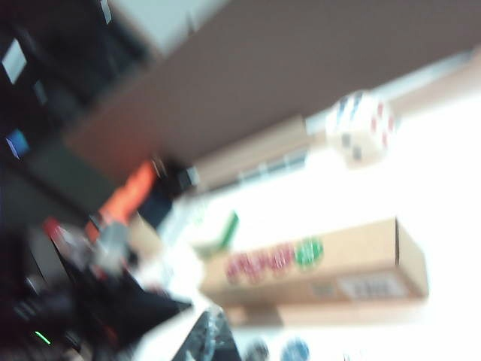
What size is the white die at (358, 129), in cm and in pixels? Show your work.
Real size ≈ 10.5 cm
Endpoints: (339, 151), (384, 101)
Size in pixels = √((384 - 339)² + (151 - 101)²) = 67 px
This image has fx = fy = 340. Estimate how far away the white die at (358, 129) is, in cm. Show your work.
Depth = focal length · real size / size in pixels = 340 · 10.5 / 67 = 53.3 cm
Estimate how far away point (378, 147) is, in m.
0.528
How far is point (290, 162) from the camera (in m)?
0.753
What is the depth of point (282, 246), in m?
0.450
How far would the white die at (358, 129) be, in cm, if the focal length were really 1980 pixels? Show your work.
Depth = focal length · real size / size in pixels = 1980 · 10.5 / 67 = 310.3 cm
